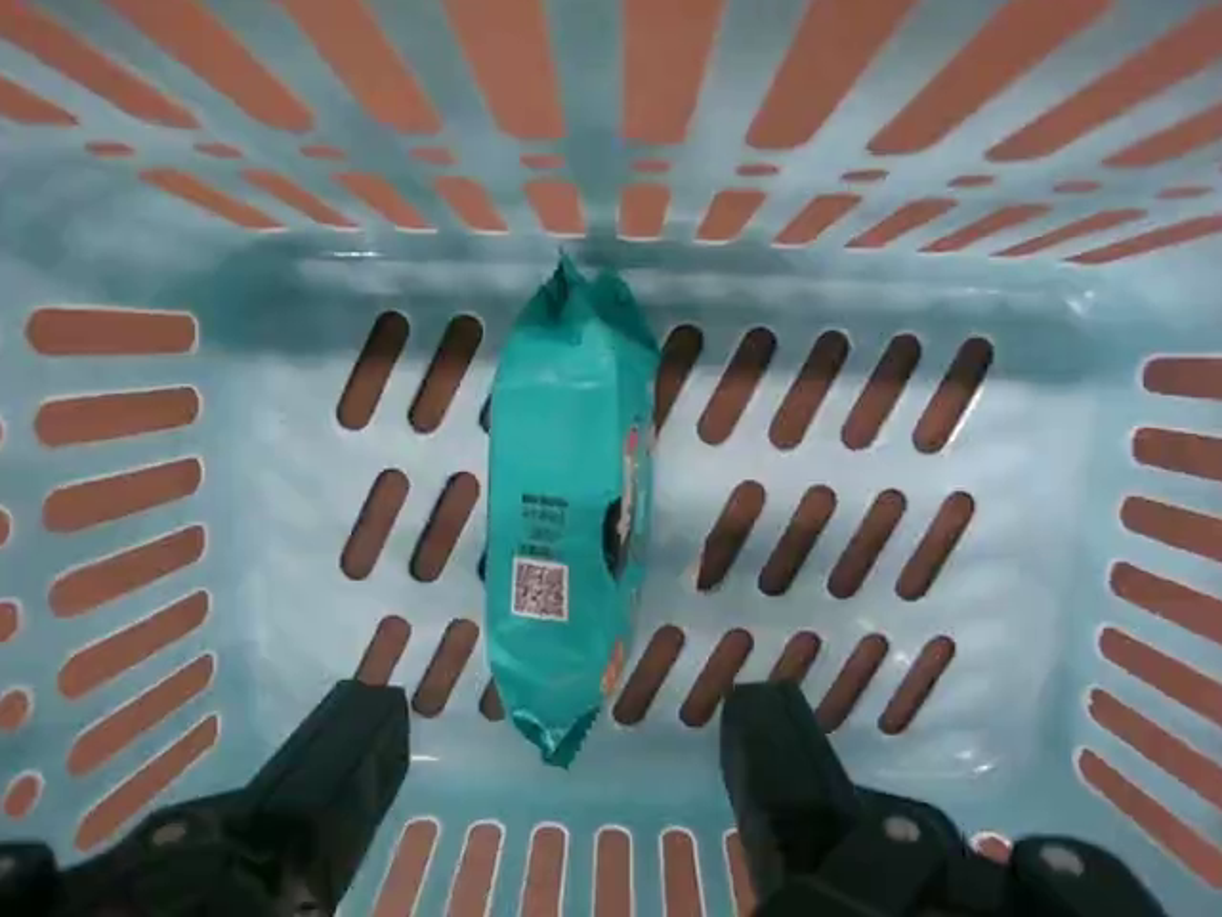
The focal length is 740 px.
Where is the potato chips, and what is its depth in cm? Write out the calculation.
Location: (564, 516)
Edges: (554, 765), (575, 266)
Span in the image = sqrt((575 - 554)^2 + (765 - 266)^2) = 499 px
Physical span: about 12.3 cm
Distance from the camera = focal length * physical span / span in the image = 740 * 12.3 / 499 = 18.2 cm
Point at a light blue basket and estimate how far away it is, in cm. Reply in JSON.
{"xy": [1072, 497], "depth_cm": 22.2}
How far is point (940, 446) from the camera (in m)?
0.22
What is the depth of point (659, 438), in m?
0.22
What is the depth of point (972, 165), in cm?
12.2
